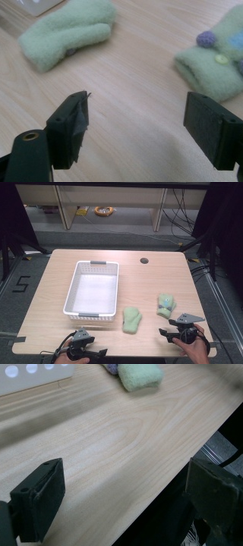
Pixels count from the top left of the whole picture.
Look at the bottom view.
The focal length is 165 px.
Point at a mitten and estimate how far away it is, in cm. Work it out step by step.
Location: (140, 375)
Edge pixels: (120, 378), (162, 378)
Apparent size = 162 − 120 = 42 px
Actual size ≈ 4.8 cm
Distance = focal length × actual size / apparent size = 165 × 4.8 / 42 = 18.9 cm
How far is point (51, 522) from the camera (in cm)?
7.8
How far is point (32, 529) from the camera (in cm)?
6.3
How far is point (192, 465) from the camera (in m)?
0.09
